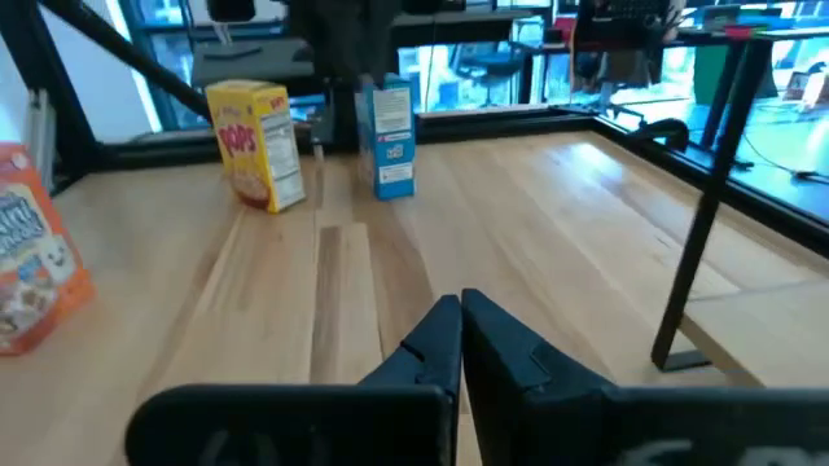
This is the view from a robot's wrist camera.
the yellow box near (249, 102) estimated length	13 cm
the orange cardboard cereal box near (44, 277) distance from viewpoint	29 cm
